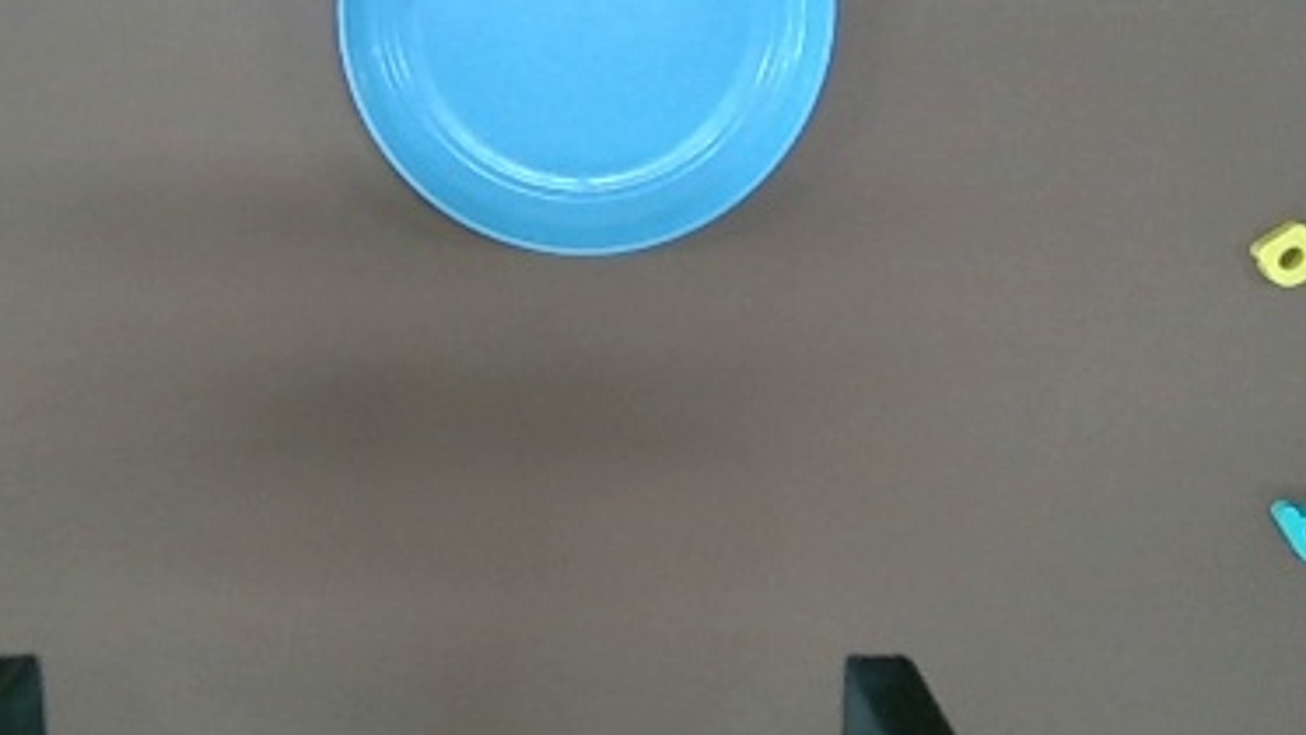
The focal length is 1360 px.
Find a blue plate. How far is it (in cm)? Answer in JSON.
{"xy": [586, 5], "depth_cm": 55.5}
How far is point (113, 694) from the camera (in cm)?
61.7
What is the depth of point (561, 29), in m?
0.56
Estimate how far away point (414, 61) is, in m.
0.55
